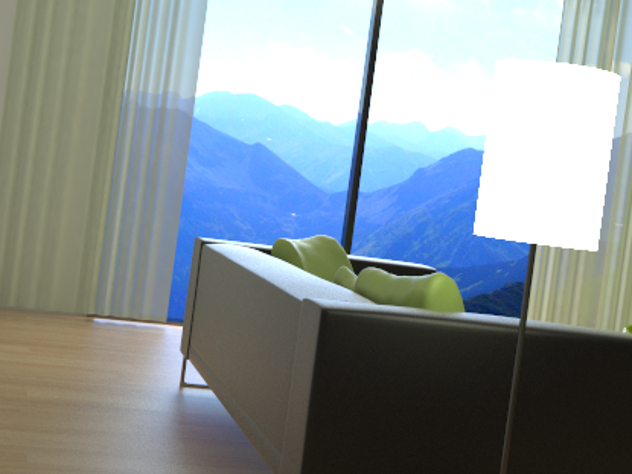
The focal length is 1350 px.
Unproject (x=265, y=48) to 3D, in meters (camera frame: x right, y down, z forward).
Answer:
(-0.52, -1.96, 14.07)

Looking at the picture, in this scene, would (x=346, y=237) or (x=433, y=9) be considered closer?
(x=346, y=237)

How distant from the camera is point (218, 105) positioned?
551 inches

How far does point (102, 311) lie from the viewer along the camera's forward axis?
7583mm

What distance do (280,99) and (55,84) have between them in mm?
6783

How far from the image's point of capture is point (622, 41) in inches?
320

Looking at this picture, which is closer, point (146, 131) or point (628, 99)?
point (146, 131)

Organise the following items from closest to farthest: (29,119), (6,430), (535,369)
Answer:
(535,369)
(6,430)
(29,119)

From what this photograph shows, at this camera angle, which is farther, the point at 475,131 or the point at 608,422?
the point at 475,131

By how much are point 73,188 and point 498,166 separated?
4889 millimetres

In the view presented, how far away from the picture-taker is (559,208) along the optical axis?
114 inches

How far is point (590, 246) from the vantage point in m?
2.96

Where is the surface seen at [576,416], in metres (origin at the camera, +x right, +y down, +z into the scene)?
(0.65, 0.45, 3.35)

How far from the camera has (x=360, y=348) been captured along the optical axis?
3.23m

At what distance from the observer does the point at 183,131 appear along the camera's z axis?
300 inches

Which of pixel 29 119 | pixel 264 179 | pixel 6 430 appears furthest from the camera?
pixel 264 179

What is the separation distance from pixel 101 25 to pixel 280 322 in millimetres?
4182

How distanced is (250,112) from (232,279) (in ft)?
31.5

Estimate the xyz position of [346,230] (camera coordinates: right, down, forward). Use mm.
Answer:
(184, -37, 8021)

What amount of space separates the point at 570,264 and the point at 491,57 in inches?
251

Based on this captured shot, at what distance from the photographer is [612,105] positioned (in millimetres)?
2970

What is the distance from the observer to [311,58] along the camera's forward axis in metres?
14.2

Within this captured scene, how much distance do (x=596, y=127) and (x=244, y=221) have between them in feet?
37.1
